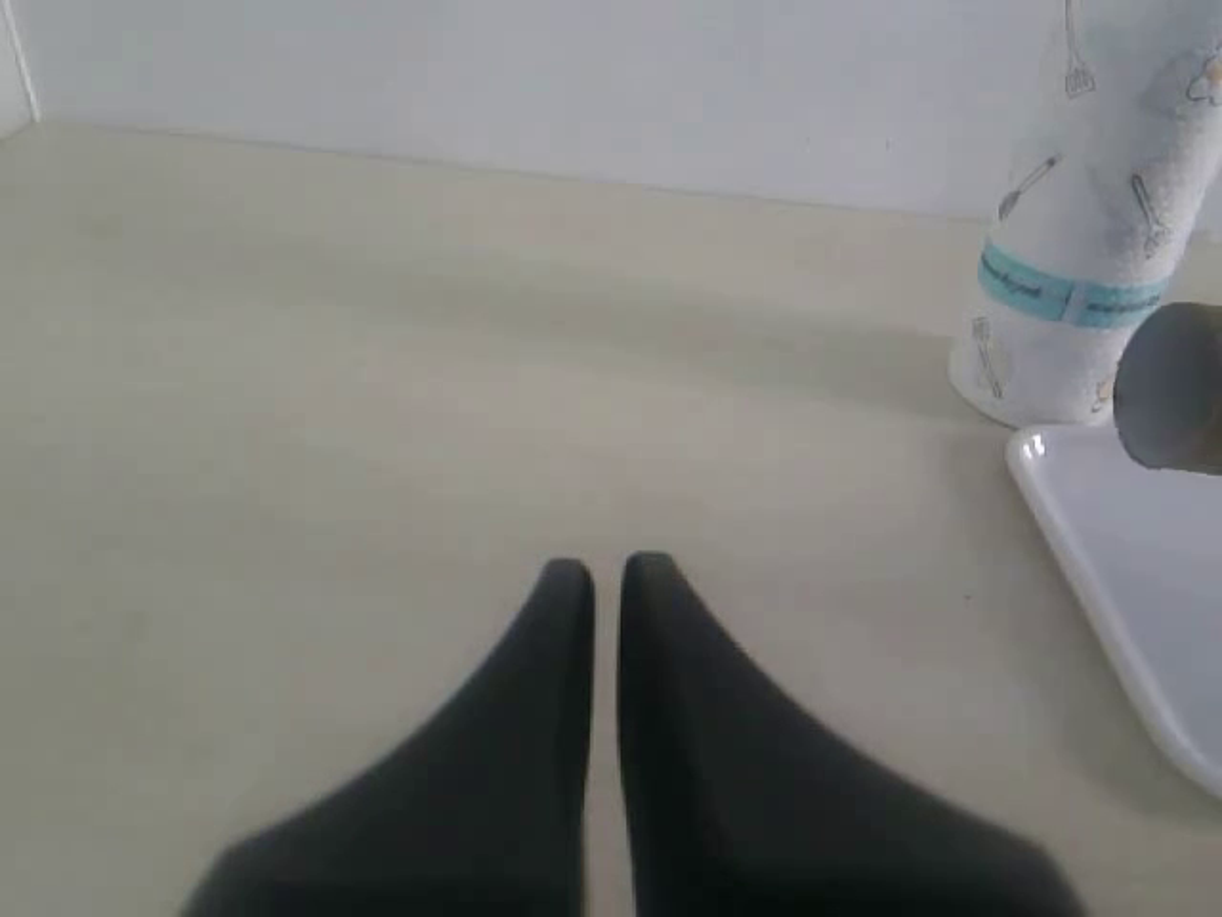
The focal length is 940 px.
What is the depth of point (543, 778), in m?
0.067
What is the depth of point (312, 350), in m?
0.445
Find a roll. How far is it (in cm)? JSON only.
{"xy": [1108, 230], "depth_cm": 39.1}
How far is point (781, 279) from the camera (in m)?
0.540
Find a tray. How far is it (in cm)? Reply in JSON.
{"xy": [1127, 575], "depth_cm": 35.4}
